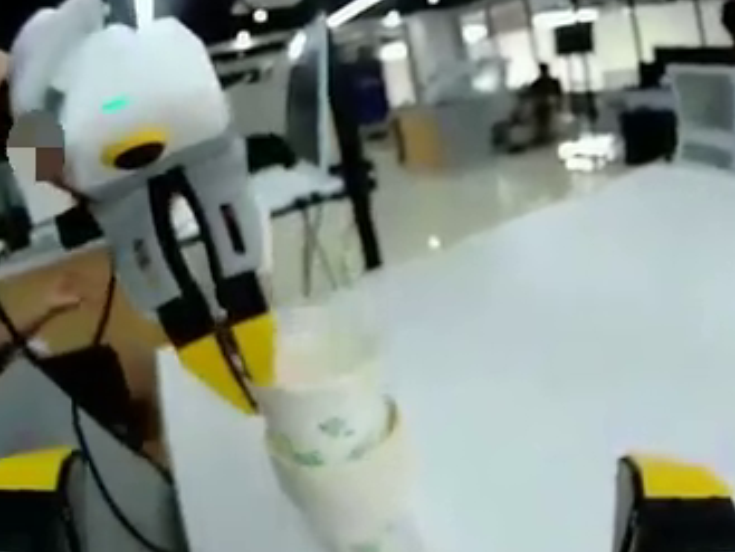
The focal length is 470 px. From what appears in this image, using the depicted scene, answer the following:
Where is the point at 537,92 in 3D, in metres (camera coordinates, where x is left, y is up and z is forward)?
(-2.077, 2.185, 5.193)

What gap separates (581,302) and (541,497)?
0.965 ft

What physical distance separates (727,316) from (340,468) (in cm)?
45.2

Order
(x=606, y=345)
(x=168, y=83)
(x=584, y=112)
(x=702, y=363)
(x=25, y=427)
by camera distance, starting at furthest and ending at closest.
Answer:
(x=584, y=112) > (x=606, y=345) > (x=702, y=363) > (x=25, y=427) > (x=168, y=83)

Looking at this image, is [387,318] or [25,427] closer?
[25,427]

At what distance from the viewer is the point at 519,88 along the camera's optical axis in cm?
528.1

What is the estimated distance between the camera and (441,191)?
4.703 metres

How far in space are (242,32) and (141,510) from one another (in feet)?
19.738

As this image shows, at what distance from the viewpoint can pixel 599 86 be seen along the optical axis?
16.366 feet

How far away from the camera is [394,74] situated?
17.803ft

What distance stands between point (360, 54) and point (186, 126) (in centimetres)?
583.8

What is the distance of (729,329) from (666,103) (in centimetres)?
432.5

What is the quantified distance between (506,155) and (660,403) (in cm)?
559.0

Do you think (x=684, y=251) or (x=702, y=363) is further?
(x=684, y=251)

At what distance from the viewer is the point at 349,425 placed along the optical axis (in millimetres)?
212

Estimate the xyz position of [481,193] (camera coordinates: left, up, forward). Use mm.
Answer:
(-1073, 766, 4327)

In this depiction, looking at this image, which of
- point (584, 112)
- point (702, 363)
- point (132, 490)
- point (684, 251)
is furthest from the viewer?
point (584, 112)

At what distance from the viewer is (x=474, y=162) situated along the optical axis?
17.647ft

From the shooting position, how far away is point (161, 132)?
0.537ft

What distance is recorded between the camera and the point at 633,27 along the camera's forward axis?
459.1 cm

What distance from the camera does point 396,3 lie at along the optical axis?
514.9cm

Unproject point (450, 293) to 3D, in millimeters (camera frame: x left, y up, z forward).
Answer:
(-110, -24, 624)
